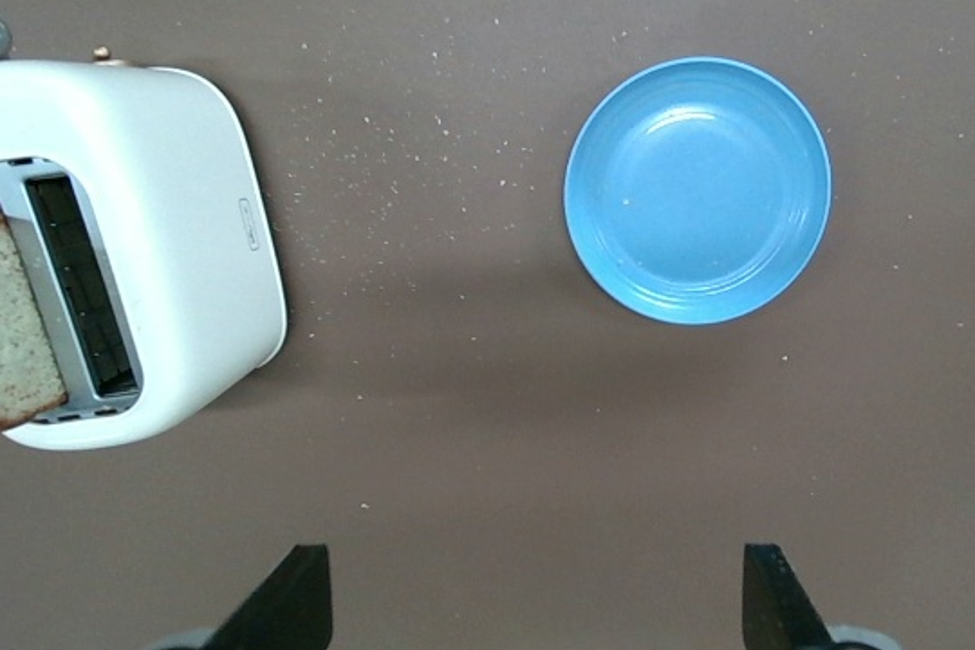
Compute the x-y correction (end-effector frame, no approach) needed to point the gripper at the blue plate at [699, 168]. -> 4 in to the right, 5 in up.
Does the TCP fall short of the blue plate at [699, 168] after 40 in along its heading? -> No.
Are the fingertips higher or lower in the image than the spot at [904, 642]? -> Higher.
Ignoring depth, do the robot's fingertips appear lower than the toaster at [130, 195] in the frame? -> Yes.
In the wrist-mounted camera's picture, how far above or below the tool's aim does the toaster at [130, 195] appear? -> 4 in up.
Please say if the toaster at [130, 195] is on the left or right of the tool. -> Left.
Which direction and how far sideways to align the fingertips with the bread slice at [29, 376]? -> 12 in to the left.
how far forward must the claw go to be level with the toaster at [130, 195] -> 9 in.
